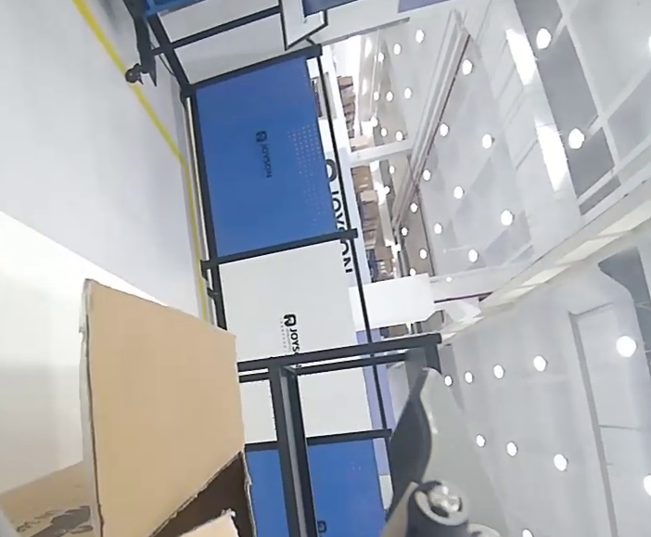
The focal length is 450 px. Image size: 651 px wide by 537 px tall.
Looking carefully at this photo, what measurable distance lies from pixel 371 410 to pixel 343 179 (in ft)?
5.52

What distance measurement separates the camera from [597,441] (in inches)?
202.13

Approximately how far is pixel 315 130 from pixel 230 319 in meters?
1.55

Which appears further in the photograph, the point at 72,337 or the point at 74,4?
the point at 74,4

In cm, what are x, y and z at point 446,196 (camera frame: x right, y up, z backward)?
(149.6, 88.9, -652.2)

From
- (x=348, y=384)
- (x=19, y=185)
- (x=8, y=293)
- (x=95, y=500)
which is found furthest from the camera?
(x=348, y=384)

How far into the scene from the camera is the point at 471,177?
6538mm

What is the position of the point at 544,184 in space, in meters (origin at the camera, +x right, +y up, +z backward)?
(2.232, 0.839, -5.524)

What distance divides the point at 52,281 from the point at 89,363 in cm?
30.6

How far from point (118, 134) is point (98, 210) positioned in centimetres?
59.0

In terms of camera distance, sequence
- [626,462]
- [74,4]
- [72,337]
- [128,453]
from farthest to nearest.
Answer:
[626,462], [74,4], [72,337], [128,453]

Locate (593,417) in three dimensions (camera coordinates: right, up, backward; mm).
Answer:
(2801, -1581, -5209)

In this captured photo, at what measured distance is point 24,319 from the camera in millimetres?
342

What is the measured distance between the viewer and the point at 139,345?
0.20 m

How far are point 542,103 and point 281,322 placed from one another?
3919mm

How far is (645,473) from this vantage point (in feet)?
16.24

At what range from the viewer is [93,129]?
1.98 m

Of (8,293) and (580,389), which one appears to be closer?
(8,293)

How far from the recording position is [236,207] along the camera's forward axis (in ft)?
11.56

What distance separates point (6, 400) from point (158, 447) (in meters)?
0.19

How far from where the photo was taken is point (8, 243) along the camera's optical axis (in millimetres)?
343

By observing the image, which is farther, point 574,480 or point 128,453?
point 574,480

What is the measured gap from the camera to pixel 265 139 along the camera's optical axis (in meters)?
3.65
